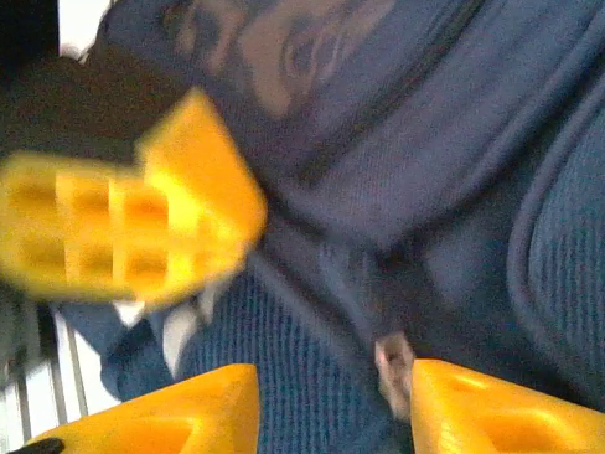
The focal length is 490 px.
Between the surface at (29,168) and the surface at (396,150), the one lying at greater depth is the surface at (396,150).
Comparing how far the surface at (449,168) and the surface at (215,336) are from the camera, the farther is the surface at (215,336).
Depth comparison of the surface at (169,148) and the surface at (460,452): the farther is the surface at (169,148).
